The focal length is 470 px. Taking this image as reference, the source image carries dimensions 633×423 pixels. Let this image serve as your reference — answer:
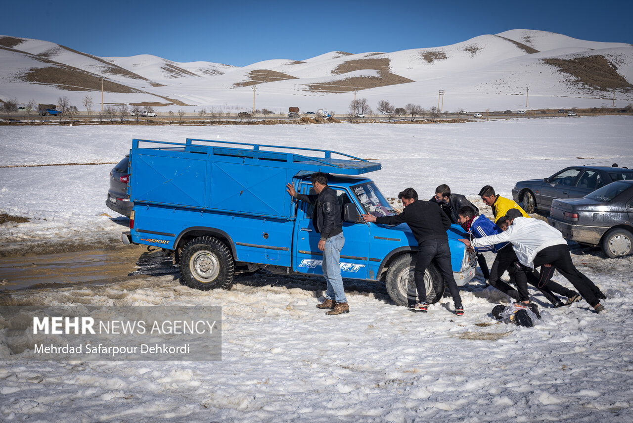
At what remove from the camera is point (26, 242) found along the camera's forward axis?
10.1 meters

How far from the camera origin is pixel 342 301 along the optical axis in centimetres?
676

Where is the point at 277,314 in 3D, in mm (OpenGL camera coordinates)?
(-556, -1474, -6723)

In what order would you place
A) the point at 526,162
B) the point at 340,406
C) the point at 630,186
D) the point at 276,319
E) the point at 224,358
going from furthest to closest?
1. the point at 526,162
2. the point at 630,186
3. the point at 276,319
4. the point at 224,358
5. the point at 340,406

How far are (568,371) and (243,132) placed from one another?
40.1 metres

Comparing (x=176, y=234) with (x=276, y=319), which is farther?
(x=176, y=234)

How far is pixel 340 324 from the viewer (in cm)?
638

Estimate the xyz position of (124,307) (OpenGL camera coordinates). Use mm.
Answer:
(-2646, -1321, -6461)

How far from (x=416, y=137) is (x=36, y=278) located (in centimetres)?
4011

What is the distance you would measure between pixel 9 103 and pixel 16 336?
71238mm

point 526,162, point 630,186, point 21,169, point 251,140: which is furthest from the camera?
point 251,140

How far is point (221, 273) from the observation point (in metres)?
7.55

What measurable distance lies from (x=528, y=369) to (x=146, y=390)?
3849 millimetres

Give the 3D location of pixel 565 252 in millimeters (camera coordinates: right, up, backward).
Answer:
(3433, -566, -6469)

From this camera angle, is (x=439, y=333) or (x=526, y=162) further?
(x=526, y=162)

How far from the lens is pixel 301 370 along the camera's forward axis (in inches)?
195

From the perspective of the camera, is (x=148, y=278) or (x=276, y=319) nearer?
(x=276, y=319)

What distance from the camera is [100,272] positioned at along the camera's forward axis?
8508mm

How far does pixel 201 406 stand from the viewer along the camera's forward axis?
4152 mm

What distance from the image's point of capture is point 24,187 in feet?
54.6

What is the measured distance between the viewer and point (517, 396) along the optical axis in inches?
170

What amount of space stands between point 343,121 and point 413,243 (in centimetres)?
5668

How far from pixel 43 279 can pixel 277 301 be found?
159 inches
